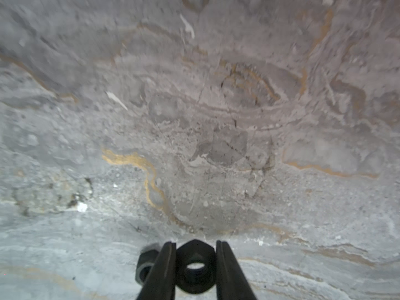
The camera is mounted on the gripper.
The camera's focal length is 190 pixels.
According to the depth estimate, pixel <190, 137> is 0.113 m from the camera.
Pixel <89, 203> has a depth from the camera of 0.116 m.
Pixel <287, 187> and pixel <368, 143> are 0.059 m apart.
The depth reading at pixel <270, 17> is 0.104 m.
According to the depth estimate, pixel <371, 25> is 0.109 m from the camera.
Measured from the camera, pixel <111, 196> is 0.117 m away.
